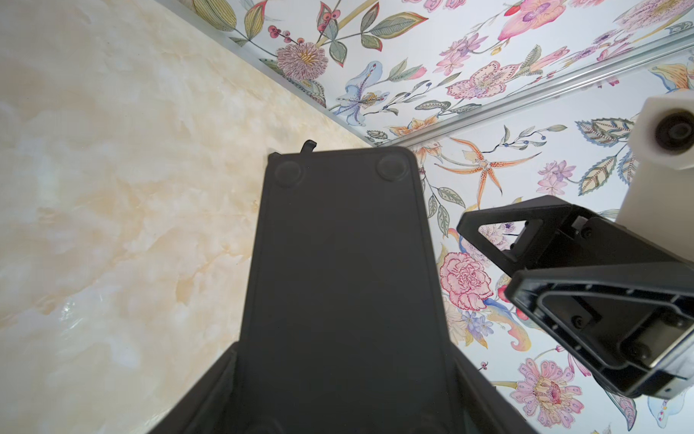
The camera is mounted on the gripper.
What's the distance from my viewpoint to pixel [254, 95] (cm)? 33.6
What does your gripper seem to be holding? A flat black object
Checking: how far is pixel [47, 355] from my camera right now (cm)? 14.4
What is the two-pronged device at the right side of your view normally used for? Gripping and picking up objects
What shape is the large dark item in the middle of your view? Rectangular with rounded corners
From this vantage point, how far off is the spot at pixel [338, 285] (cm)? 8.3
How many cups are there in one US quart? There are four cups in one US quart.
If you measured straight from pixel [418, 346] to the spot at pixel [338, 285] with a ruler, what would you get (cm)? 2.8
